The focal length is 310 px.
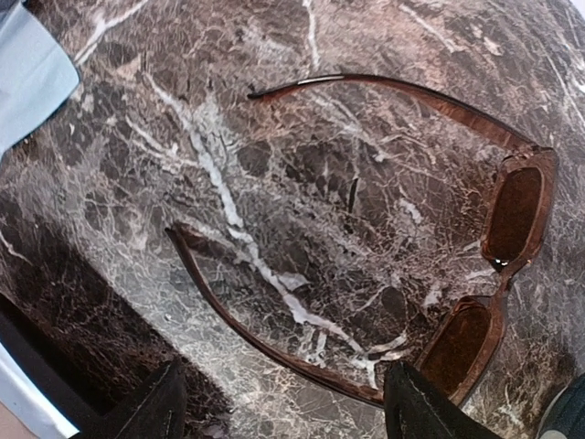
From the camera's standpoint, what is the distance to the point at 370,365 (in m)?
0.147

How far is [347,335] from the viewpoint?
5.74 inches

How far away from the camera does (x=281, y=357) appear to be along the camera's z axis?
144 mm

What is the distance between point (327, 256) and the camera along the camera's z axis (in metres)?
0.145

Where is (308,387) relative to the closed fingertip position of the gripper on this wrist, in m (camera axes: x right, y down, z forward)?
(0.012, 0.033, 0.051)

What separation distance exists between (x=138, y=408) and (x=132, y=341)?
8.8 cm

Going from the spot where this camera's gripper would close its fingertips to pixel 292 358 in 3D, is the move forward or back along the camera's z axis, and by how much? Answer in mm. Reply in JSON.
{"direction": "forward", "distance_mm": 51}

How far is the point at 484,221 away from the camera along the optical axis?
0.496 feet

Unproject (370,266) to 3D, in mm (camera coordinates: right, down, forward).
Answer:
(42, 22, 147)

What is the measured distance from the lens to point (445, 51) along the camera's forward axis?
150 millimetres

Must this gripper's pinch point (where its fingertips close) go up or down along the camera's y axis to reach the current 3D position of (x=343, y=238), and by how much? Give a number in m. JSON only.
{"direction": "up", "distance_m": 0.043}

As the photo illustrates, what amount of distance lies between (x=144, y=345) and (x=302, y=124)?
0.134 meters

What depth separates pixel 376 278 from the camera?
5.78 inches

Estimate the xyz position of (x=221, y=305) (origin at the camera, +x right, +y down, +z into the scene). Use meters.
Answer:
(-0.029, 0.040, 0.142)

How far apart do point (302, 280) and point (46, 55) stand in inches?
7.84

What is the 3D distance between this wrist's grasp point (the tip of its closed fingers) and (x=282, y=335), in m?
0.050

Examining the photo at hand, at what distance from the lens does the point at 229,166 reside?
0.142 meters

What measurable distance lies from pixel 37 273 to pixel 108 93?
0.346 ft

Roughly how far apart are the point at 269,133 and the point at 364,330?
10.6 cm

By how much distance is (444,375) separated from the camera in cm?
12.6

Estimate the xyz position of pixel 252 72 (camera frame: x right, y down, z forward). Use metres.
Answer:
(-0.015, -0.073, 0.143)

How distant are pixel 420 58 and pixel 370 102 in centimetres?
4.6
